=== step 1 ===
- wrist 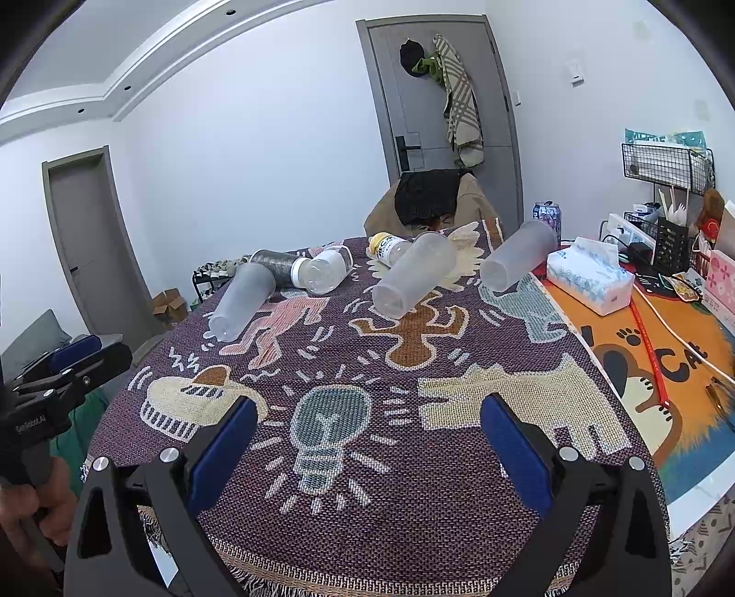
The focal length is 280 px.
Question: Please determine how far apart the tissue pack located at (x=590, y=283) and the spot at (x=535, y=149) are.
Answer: ~1.445 metres

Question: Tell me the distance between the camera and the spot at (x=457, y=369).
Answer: ~0.284 metres

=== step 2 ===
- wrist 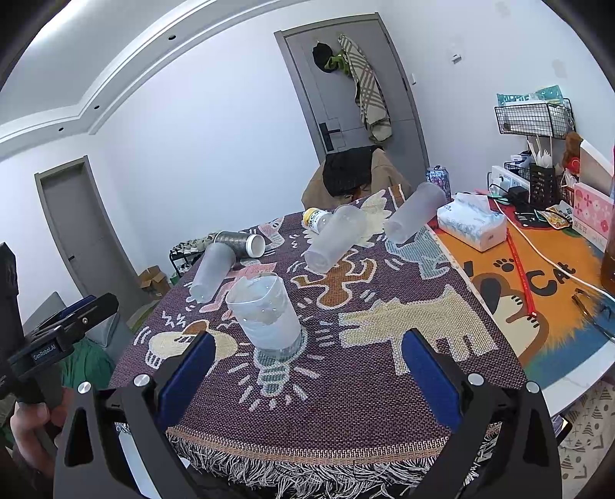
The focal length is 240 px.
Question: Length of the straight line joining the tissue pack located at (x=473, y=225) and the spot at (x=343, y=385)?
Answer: ~0.352 metres

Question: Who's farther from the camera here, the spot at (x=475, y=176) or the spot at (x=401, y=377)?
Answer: the spot at (x=475, y=176)

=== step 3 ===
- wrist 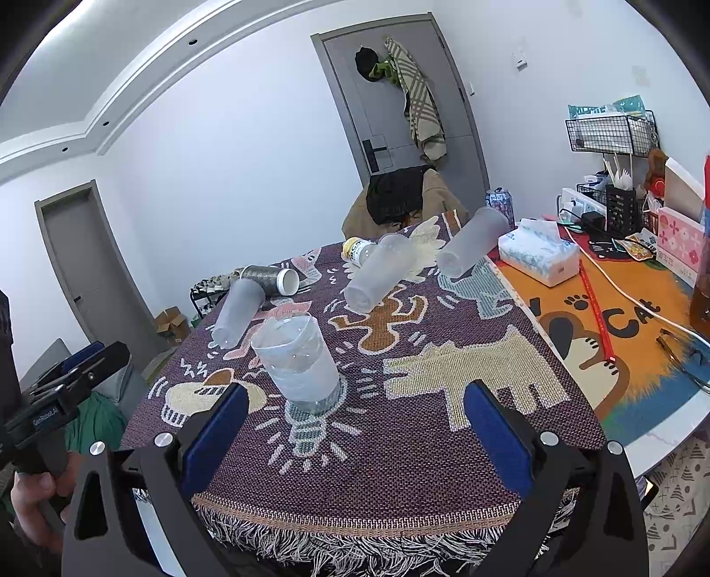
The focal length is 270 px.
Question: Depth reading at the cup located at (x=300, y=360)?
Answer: ~0.252 metres

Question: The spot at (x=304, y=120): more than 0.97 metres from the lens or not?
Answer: yes

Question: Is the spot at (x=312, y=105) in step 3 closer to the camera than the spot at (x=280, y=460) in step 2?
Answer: no

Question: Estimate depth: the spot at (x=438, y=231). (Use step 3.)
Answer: ~0.639 metres

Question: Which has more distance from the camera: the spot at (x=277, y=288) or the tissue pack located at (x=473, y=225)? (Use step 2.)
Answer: the tissue pack located at (x=473, y=225)

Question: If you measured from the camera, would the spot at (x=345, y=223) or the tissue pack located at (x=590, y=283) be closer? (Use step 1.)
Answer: the tissue pack located at (x=590, y=283)

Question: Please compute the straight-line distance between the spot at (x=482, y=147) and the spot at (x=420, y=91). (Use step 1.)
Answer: ~0.542 metres

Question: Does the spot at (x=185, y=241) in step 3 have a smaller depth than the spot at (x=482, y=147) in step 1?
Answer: no

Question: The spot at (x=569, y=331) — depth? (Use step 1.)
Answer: ~0.280 metres

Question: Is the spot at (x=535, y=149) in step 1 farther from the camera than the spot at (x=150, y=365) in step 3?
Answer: no

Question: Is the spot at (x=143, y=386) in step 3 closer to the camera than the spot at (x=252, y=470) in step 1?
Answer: no

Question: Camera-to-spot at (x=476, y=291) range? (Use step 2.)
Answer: ~0.273 metres

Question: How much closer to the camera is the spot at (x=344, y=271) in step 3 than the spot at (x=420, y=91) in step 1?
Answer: 0.703 metres

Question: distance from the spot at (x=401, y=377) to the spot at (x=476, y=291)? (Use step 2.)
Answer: ~0.172 metres

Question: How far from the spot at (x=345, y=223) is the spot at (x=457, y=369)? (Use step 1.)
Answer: ~1.770 metres

